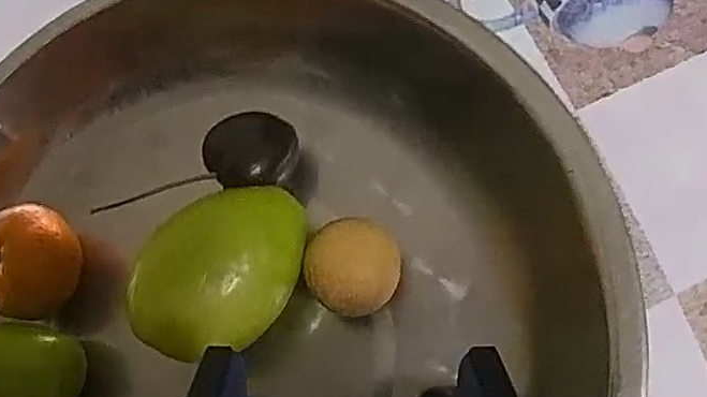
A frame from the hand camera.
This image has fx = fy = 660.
**Question:** If the green mango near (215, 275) stays put, which way does the round shallow stainless-steel dish near (429, 130) go to reach it, right or left?
**Answer:** left

**Question:** From the green mango, which vertical direction in the image leads to the round shallow stainless-steel dish near (429, 130)? Say up or down.
**Answer:** up

**Question:** Would the green mango be too wide for fingers opened to 2 centimeters? True or false?
**Answer:** True.

